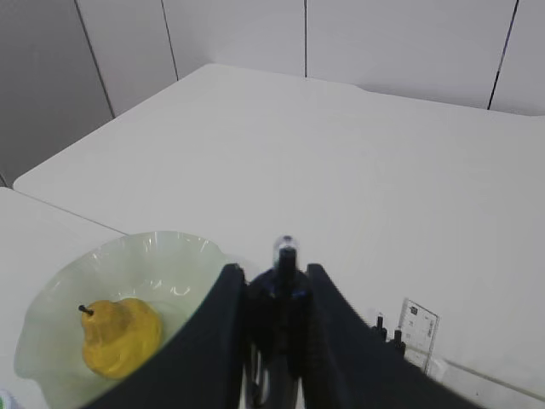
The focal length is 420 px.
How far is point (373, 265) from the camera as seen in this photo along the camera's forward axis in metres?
0.521

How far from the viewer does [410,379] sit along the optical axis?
6.6 cm

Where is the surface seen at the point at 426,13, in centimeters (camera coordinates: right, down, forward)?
(30.0, -34.6, 83.3)

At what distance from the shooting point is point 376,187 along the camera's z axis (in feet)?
2.138

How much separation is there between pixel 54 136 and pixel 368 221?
1.116m

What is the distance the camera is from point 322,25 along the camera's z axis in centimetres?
95.0

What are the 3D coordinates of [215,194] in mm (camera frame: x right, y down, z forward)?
(-94, 10, 660)

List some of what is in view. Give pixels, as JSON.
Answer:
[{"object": "clear ruler", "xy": [415, 327]}]

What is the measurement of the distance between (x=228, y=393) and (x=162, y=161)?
709 mm

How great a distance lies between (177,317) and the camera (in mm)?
474

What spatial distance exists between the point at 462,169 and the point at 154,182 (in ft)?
1.650

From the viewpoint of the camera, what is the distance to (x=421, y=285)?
0.491m

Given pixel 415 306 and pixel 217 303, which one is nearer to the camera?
pixel 217 303

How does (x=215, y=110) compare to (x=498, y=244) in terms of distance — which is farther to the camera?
(x=215, y=110)

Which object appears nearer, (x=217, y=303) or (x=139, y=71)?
(x=217, y=303)

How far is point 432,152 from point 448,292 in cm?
30.8

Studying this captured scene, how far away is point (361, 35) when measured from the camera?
3.016 feet

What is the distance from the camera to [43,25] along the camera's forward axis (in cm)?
119.5
